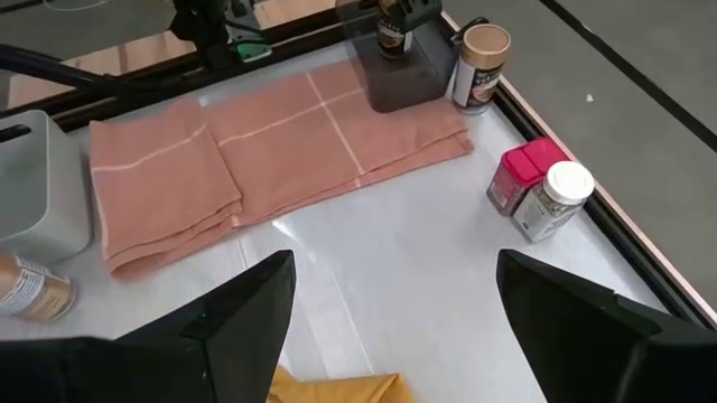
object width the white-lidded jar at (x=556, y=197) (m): 0.045
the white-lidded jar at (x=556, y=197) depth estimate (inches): 14.3
